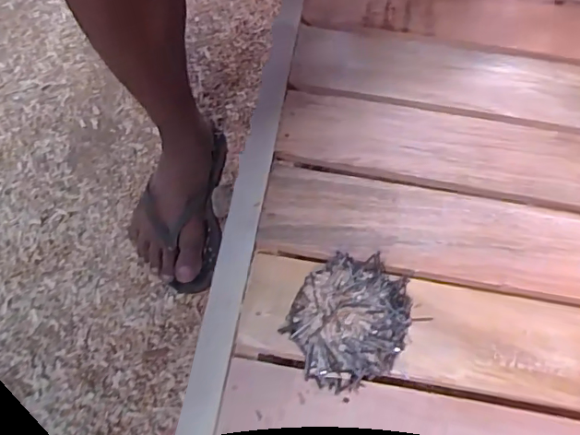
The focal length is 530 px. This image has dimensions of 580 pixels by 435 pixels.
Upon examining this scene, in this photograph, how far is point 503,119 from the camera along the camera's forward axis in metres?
0.441

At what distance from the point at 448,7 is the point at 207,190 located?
0.406m

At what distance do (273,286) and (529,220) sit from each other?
0.200 meters

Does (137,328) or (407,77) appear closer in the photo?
(407,77)

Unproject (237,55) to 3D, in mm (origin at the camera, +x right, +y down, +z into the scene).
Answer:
(-93, -285, 928)

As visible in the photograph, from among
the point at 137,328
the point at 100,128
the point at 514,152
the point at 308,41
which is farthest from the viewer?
the point at 100,128

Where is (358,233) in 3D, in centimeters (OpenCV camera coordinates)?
(5.1, 1.2, 39.4)

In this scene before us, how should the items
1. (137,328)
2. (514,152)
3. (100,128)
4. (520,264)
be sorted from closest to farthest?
(520,264) → (514,152) → (137,328) → (100,128)

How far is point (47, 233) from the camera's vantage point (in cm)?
71.8

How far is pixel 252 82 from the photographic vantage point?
0.899 metres

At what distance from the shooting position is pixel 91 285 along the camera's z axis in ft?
2.328

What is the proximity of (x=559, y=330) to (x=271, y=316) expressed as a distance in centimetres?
19.9

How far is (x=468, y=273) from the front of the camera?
1.252 feet

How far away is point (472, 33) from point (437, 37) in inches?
1.26

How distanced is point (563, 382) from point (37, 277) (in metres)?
0.621

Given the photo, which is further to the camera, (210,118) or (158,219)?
(210,118)

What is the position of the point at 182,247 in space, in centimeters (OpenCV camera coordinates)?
(-14.8, 4.1, 72.2)

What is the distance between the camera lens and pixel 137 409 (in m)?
0.655

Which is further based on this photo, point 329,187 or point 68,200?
point 68,200

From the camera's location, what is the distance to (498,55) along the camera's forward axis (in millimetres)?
465

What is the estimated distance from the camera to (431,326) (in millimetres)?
362

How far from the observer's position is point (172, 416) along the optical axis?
65.3 centimetres

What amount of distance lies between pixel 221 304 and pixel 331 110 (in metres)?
0.193
